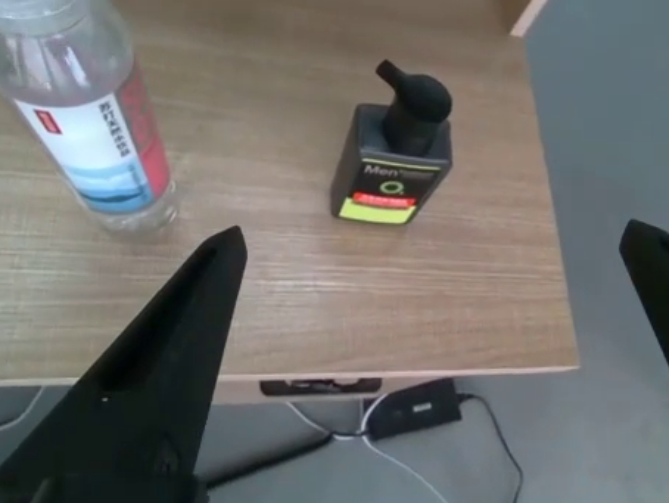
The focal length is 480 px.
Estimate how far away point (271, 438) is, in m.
1.024
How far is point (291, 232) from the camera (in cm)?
36.5
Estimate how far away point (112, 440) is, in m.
0.069
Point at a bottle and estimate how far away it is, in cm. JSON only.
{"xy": [49, 46], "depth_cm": 17.3}
